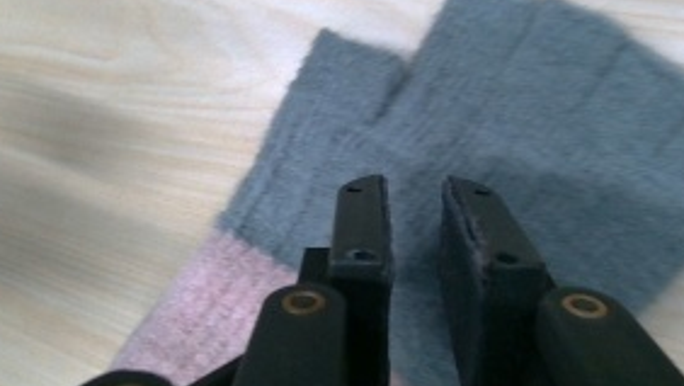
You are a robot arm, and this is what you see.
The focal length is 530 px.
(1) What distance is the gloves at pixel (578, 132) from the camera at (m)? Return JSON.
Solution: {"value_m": 0.137}
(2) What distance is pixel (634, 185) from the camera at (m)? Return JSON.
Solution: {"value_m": 0.130}
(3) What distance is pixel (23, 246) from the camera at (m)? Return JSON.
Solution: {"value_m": 0.200}
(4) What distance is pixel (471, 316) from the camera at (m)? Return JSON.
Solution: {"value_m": 0.078}
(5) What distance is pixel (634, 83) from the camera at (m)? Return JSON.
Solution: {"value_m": 0.132}
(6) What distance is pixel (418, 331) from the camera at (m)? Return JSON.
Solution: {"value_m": 0.133}
